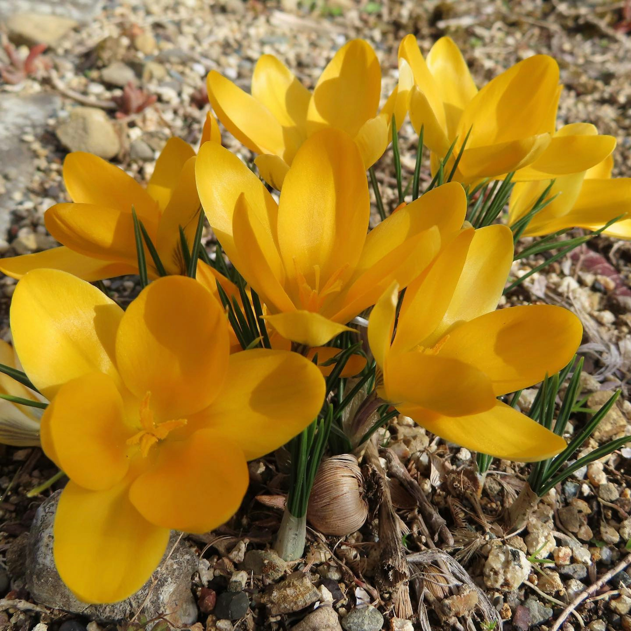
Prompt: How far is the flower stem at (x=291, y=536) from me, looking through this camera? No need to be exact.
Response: 9 inches

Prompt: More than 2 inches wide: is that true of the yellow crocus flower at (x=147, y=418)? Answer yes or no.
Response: Yes

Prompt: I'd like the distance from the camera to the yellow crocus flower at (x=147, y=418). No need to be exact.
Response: 8 inches

